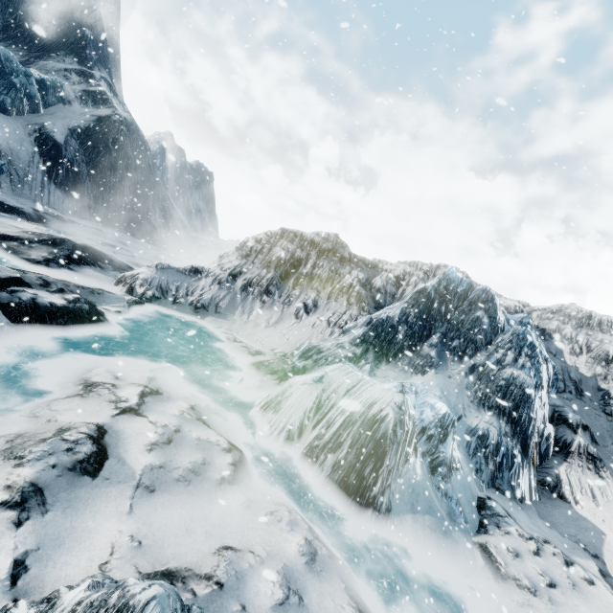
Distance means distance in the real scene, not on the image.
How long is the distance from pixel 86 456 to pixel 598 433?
471 inches

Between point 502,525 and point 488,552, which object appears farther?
point 502,525

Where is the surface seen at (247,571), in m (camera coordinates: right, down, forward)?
(-0.53, 2.38, 2.75)

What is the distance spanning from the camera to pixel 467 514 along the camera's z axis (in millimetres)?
5035

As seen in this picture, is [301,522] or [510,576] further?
[510,576]

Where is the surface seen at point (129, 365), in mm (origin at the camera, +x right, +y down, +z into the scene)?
(-3385, 1128, 5871)

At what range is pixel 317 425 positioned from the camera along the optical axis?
5496 mm

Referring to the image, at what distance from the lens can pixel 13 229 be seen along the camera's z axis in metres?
11.6

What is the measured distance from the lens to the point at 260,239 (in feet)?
47.0

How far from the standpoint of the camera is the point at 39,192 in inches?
853

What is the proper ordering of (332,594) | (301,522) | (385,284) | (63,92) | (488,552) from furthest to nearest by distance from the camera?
(63,92), (385,284), (488,552), (301,522), (332,594)

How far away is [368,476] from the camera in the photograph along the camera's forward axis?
4.55m

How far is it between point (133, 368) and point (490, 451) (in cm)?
753

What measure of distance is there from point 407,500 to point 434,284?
8258mm

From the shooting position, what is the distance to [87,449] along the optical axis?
3.20 m

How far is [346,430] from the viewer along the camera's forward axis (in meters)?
5.17

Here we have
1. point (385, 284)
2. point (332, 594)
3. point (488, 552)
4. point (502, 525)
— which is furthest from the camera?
point (385, 284)

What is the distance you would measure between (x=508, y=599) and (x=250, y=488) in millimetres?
3515

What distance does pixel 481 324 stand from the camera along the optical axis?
34.0 ft

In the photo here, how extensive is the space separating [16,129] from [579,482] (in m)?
36.4

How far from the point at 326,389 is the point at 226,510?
2.94 metres

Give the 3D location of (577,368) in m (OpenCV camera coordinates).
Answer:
(9.33, 2.13, 10.57)
